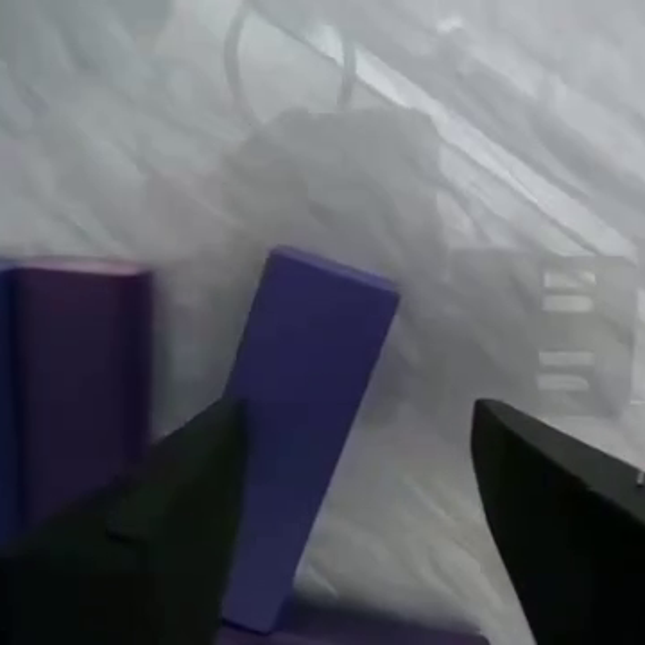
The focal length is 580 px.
how much up/down does the arm need to go, in the tool frame, to face the upright purple block at 307,421 straight on
In cm, please.
Answer: 0.2 up
Report the depth value at the upright purple block at 307,421. In cm, please. Leave out the unit.
Answer: 10.5
teleop check: sideways distance from claw to the upright purple block at 307,421, in cm?
Answer: 1.1 to the left
